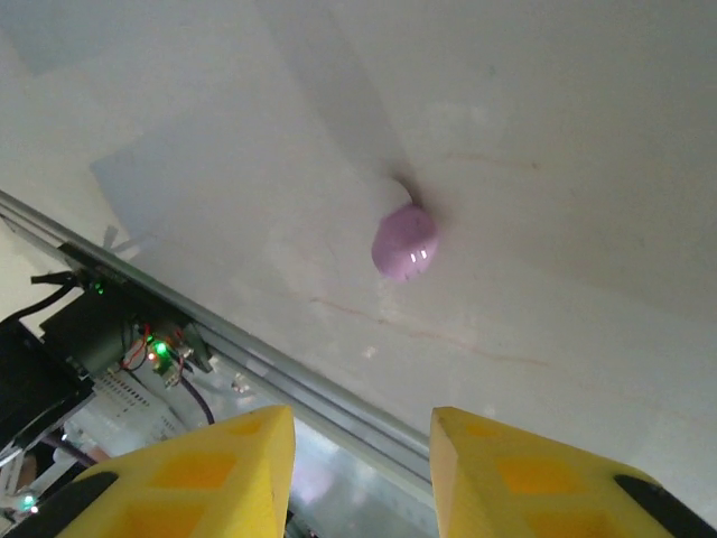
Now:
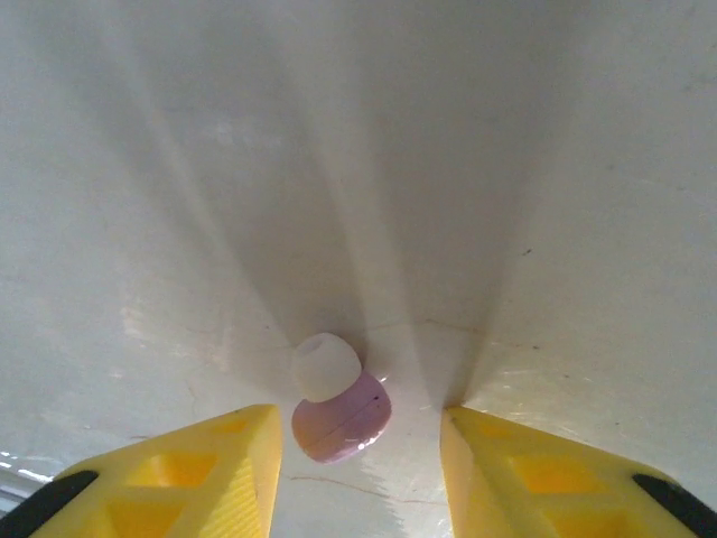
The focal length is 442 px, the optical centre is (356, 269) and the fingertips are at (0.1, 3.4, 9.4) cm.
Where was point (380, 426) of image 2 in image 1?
[425, 241]
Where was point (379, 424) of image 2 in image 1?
[424, 238]
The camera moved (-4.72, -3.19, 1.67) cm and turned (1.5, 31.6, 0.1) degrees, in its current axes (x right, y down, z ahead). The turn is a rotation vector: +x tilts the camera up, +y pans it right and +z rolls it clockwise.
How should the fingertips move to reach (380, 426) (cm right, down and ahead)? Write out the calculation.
Same point in image 1: (425, 241)
Lens distortion: small
With the camera's turn undone = (425, 241) rotated by (-1.5, -31.6, -0.1) degrees = (171, 251)
Shift in x = 171 - 380 = -209 px
Pixels from centre = 171 - 356 = -185 px
Depth = (focal length * move right - pixels from centre * move ahead) / shift = (442 * (-4.72) - (-185) * 1.67) / (-209) = (-2086.24 - (-308.95)) / (-209) = -1777.29 / (-209) = 8.5 cm
Right of the camera = (x - centre x) * depth / focal length = (380 - 356) * 8.5 / 442 = 0.5 cm
Down from the camera = (y - centre y) * depth / focal length = (426 - 269) * 8.5 / 442 = 3.0 cm
Offset = (right, down, depth) - fingertips = (0.5, 3.0, 8.5) - (0.1, 3.4, 9.4) = (0.4, -0.4, -0.9) cm
Between the fingers? yes
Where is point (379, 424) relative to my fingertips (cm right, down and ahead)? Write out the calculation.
Same point in image 1: (424, 238)
Lens distortion: small
With the camera's turn undone = (424, 238) rotated by (-1.5, -31.6, -0.1) degrees = (170, 248)
Shift in x = 170 - 379 = -209 px
Pixels from centre = 170 - 356 = -186 px
Depth = (focal length * move right - pixels from centre * move ahead) / shift = (442 * (-4.72) - (-186) * 1.67) / (-209) = (-2086.24 - (-310.62)) / (-209) = -1775.62 / (-209) = 8.5 cm
Right of the camera = (x - centre x) * depth / focal length = (379 - 356) * 8.5 / 442 = 0.4 cm
Down from the camera = (y - centre y) * depth / focal length = (424 - 269) * 8.5 / 442 = 3.0 cm
Offset = (right, down, depth) - fingertips = (0.4, 3.0, 8.5) - (0.1, 3.4, 9.4) = (0.3, -0.4, -0.9) cm
Between the fingers? yes
